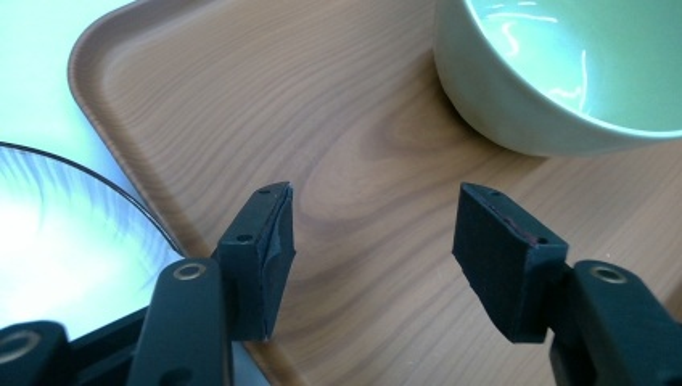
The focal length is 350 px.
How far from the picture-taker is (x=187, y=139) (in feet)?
0.502

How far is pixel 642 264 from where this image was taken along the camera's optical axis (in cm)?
16.8

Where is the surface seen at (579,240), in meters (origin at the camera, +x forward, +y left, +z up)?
(0.167, -0.116, -0.023)

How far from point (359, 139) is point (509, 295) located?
0.340 feet

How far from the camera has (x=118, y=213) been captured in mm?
126

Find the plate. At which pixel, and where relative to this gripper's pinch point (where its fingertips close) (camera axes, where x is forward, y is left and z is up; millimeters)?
(57, 242), offset (16, 116, -12)

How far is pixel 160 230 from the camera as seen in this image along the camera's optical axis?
126 mm

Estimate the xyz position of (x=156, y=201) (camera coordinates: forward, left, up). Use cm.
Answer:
(13.9, 7.3, -0.4)

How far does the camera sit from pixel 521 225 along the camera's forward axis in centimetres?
7.8

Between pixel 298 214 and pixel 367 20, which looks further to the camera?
pixel 367 20

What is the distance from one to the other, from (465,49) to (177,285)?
120mm

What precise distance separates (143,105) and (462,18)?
13.6 cm

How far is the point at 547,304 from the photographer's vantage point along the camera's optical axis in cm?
7.4

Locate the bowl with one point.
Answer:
(555, 73)

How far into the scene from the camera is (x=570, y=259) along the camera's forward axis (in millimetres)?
163

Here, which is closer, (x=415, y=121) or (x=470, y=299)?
(x=470, y=299)

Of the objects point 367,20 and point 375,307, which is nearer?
point 375,307

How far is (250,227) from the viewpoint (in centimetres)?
7.8

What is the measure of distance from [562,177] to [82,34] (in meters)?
0.233
